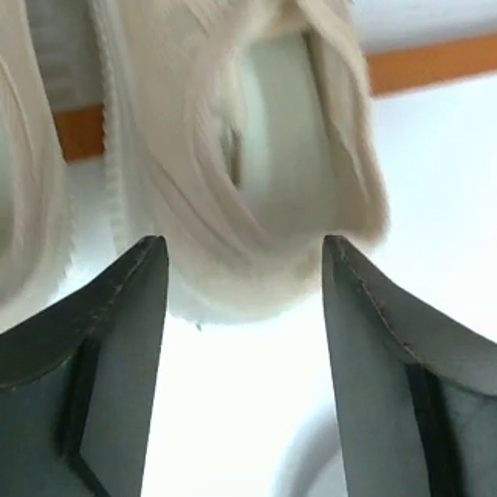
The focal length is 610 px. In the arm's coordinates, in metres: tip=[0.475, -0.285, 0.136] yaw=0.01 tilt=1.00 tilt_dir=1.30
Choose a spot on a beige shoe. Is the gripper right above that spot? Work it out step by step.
Beige shoe: pixel (242, 157)
Going straight down, the gripper lands at: (215, 248)
Offset right in the image ~ 0.009 m
Offset up in the image ~ 0.026 m
Image right, in the arm's axes = (cos(yaw), sin(yaw)) = (cos(0.01), sin(0.01)) = (1.000, 0.010)
Image up, in the arm's axes = (-sin(yaw), cos(yaw)) = (-0.010, 1.000)
Move = offset right * image right + offset up * image up = 0.009 * (1.000, 0.010) + 0.026 * (-0.010, 1.000) = (0.009, 0.026) m
Target = tip + move = (0.475, -0.285) + (0.009, 0.026) = (0.484, -0.259) m
Length of the move = sqrt(0.009**2 + 0.026**2) = 0.028 m
Lined up (within 0.02 m)? 0.028 >= 0.02, so no
